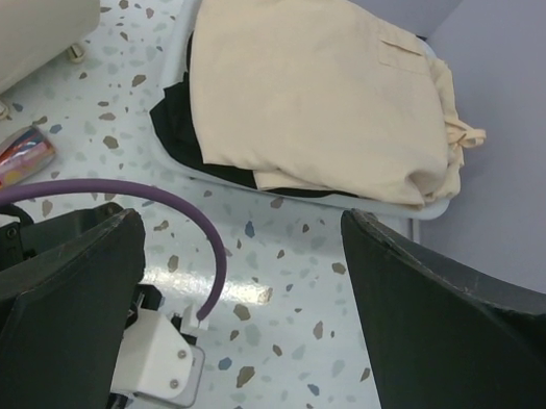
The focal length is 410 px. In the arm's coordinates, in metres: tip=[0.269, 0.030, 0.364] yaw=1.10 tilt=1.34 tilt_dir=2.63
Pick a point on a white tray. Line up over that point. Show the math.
White tray: at (175, 61)
Where the gripper would land: (189, 319)
Gap right in the picture ≈ -0.039 m
Gap up in the picture ≈ 0.266 m
Picture right, in the arm's axes = (cos(yaw), sin(yaw)) = (cos(1.10), sin(1.10)) = (0.454, 0.891)
Picture up, in the arm's axes = (-sin(yaw), cos(yaw)) = (-0.891, 0.454)
Move = gap right × picture right + gap up × picture up = -0.039 × (0.454, 0.891) + 0.266 × (-0.891, 0.454) = (-0.255, 0.086) m
New position = tip + move = (0.269, 0.030) + (-0.255, 0.086) = (0.014, 0.116) m
Distance to move = √((-0.255)² + 0.086²) = 0.269 m
Lined up before the move (within 0.02 m)? 0.269 ≥ 0.02, so no
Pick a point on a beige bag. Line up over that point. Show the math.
Beige bag: at (314, 93)
Where the gripper would land: (189, 319)
Gap right in the picture ≈ 0.104 m
Gap up in the picture ≈ 0.202 m
Picture right, in the arm's axes = (cos(yaw), sin(yaw)) = (cos(1.10), sin(1.10)) = (0.454, 0.891)
Picture up, in the arm's axes = (-sin(yaw), cos(yaw)) = (-0.891, 0.454)
Move = gap right × picture right + gap up × picture up = 0.104 × (0.454, 0.891) + 0.202 × (-0.891, 0.454) = (-0.133, 0.184) m
New position = tip + move = (0.269, 0.030) + (-0.133, 0.184) = (0.136, 0.214) m
Distance to move = √((-0.133)² + 0.184²) = 0.227 m
Lined up before the move (within 0.02 m)? 0.227 ≥ 0.02, so no
